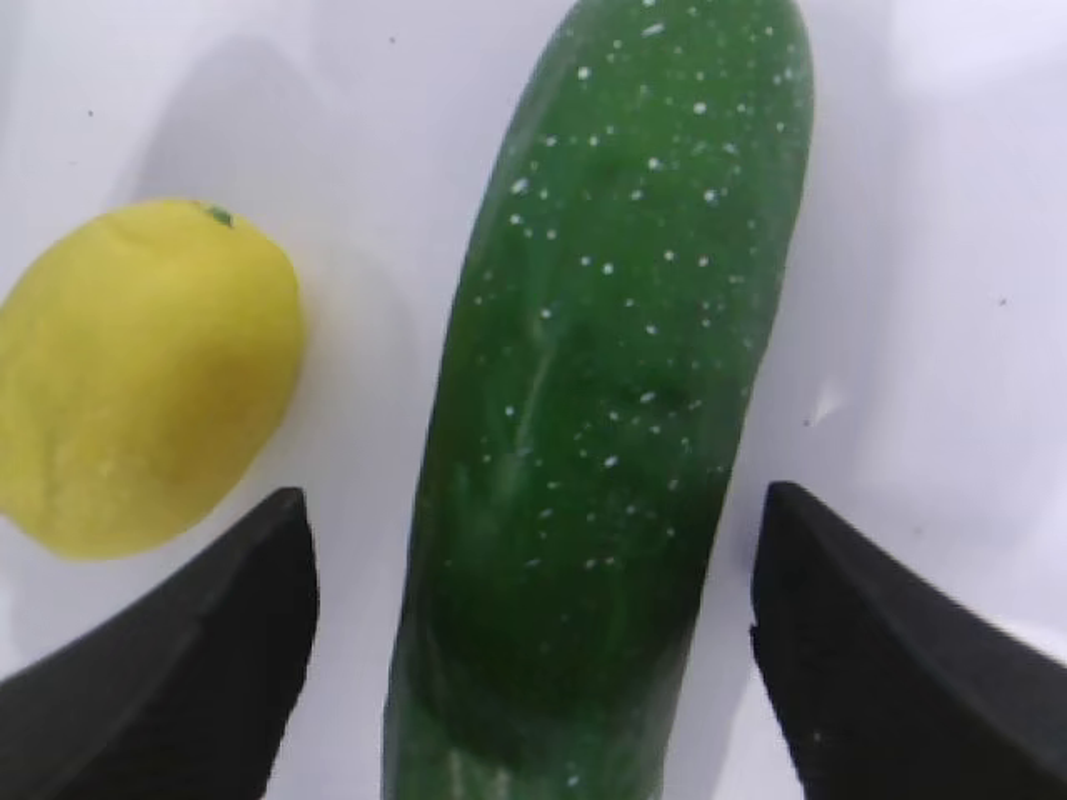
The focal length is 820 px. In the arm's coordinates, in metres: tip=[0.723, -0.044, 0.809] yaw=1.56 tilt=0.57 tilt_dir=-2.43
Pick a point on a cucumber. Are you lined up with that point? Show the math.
Cucumber: at (621, 282)
Where the gripper would land: (529, 541)
Gap right in the image: about 0.020 m
Gap up in the image: about 0.036 m
Image right, in the arm's axes = (cos(yaw), sin(yaw)) = (cos(1.56), sin(1.56)) = (0.011, 1.000)
Image up, in the arm's axes = (-sin(yaw), cos(yaw)) = (-1.000, 0.011)
Move = gap right * image right + gap up * image up = 0.020 * (0.011, 1.000) + 0.036 * (-1.000, 0.011) = (-0.036, 0.020) m
New position = tip + move = (0.723, -0.044) + (-0.036, 0.020) = (0.687, -0.024) m
Distance to move = sqrt((-0.036)^2 + 0.020^2) = 0.041 m
Lined up (within 0.02 m)? 0.041 >= 0.02, so no
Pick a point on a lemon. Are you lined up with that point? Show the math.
Lemon: at (154, 329)
Where the gripper would land: (529, 541)
Gap right in the image: about -0.059 m
Gap up in the image: about 0.031 m
Image right, in the arm's axes = (cos(yaw), sin(yaw)) = (cos(1.56), sin(1.56)) = (0.011, 1.000)
Image up, in the arm's axes = (-sin(yaw), cos(yaw)) = (-1.000, 0.011)
Move = gap right * image right + gap up * image up = -0.059 * (0.011, 1.000) + 0.031 * (-1.000, 0.011) = (-0.032, -0.059) m
New position = tip + move = (0.723, -0.044) + (-0.032, -0.059) = (0.691, -0.103) m
Distance to move = sqrt((-0.032)^2 + (-0.059)^2) = 0.067 m
Lined up (within 0.02 m)? 0.067 >= 0.02, so no
